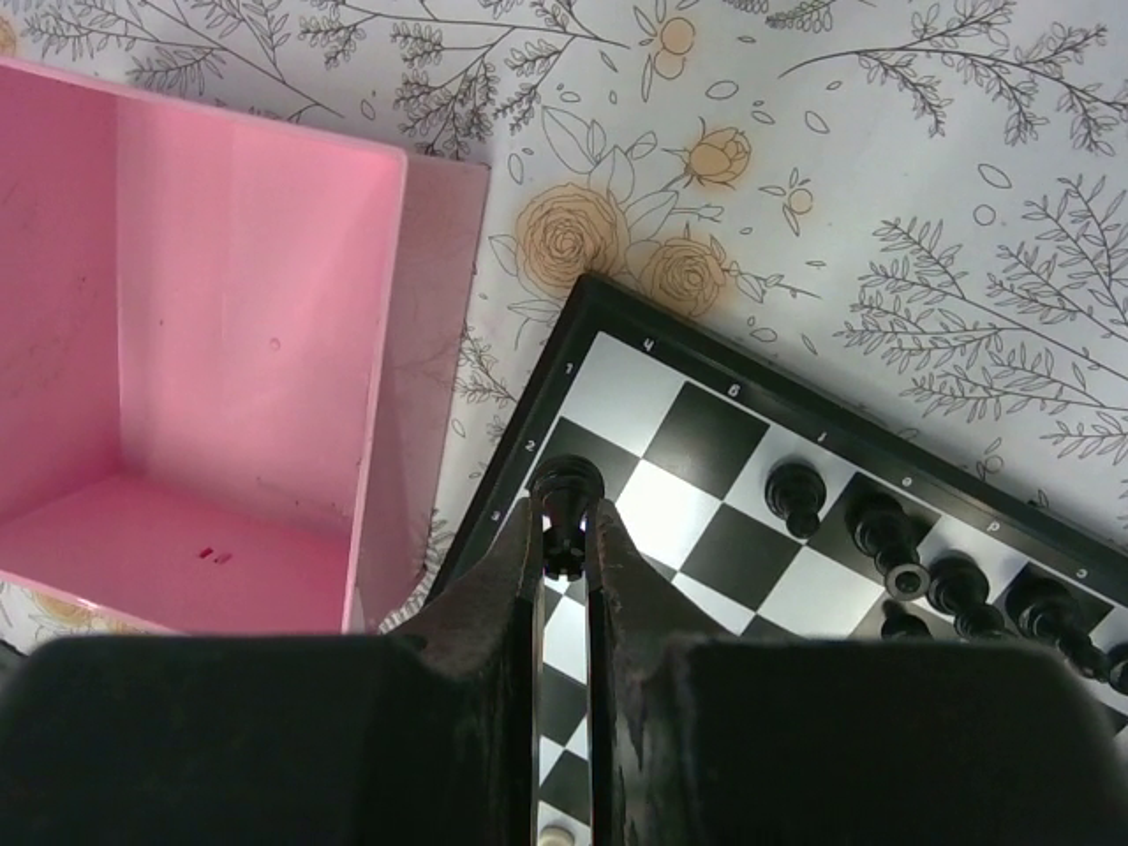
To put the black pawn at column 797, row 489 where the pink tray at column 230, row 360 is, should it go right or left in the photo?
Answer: left
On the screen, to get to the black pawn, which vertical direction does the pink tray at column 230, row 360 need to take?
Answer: down
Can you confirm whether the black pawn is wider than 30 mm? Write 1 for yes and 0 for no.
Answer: 0
